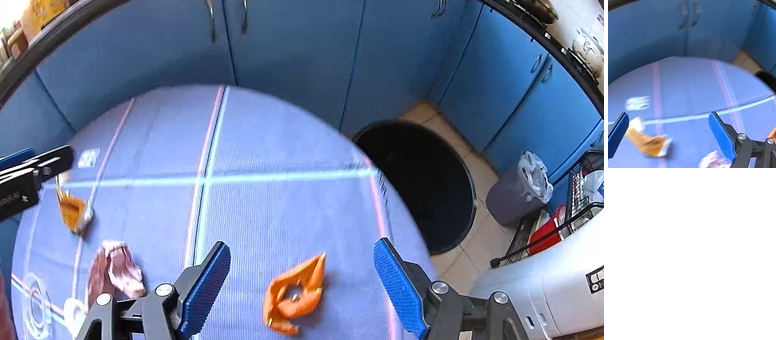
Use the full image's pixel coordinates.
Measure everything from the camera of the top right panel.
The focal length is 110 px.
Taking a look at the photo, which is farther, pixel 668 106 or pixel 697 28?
pixel 697 28

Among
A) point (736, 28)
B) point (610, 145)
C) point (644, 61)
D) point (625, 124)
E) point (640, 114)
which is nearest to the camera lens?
point (610, 145)

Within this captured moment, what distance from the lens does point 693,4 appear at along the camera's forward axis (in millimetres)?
333

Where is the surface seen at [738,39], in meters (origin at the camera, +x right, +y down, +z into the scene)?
(0.438, -0.388, 0.893)

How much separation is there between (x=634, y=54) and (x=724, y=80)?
27.2cm

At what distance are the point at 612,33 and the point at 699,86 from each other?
0.251m

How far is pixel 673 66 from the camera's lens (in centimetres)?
26.4

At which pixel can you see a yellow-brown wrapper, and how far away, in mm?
(648,142), 138 mm

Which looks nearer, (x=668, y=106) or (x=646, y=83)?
(x=668, y=106)

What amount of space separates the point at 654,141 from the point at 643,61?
0.291 metres

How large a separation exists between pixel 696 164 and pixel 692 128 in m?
0.068

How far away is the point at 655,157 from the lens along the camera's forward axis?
152 mm

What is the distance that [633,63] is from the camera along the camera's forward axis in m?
0.328

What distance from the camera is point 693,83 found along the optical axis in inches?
9.65

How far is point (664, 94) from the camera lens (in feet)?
0.724

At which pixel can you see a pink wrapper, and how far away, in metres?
[712,166], 0.138 metres

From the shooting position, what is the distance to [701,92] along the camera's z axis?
0.768 ft

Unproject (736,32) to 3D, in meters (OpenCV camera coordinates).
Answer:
(0.372, -0.394, 0.772)

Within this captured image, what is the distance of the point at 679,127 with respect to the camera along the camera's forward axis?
18.9 cm
